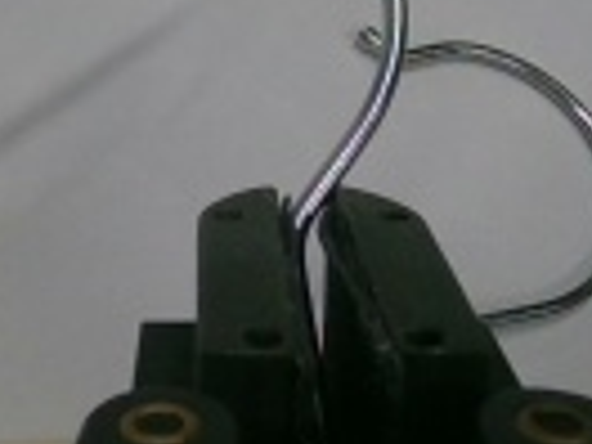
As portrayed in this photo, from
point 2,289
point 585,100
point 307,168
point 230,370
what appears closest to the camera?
point 230,370

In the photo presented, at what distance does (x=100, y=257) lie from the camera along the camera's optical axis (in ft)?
0.430

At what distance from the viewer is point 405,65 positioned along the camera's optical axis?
0.524ft

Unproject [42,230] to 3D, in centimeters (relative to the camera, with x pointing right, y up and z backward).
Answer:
(-3.5, -0.1, -13.0)

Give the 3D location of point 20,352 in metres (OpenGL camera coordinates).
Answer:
(-0.036, -0.017, -0.122)

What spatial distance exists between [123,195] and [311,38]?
43 millimetres

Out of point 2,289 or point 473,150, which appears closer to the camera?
point 2,289

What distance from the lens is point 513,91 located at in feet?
0.540

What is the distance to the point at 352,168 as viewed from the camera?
14.5 centimetres

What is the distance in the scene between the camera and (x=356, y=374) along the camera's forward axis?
8.5cm

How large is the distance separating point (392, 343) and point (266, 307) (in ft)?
0.040

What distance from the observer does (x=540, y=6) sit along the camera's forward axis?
0.174m

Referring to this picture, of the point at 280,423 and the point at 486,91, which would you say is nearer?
the point at 280,423

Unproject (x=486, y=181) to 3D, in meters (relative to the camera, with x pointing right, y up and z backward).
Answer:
(0.029, 0.006, -0.155)

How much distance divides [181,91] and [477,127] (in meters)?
0.048

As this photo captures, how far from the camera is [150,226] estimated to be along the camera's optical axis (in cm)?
13.5

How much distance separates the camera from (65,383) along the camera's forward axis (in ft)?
0.402

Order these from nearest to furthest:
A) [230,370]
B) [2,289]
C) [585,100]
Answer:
1. [230,370]
2. [2,289]
3. [585,100]

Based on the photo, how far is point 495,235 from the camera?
15.2cm

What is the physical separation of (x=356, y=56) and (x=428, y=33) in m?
0.015

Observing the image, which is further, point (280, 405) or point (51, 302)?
point (51, 302)

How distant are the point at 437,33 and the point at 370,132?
2.8 centimetres

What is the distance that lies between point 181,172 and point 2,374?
39 mm
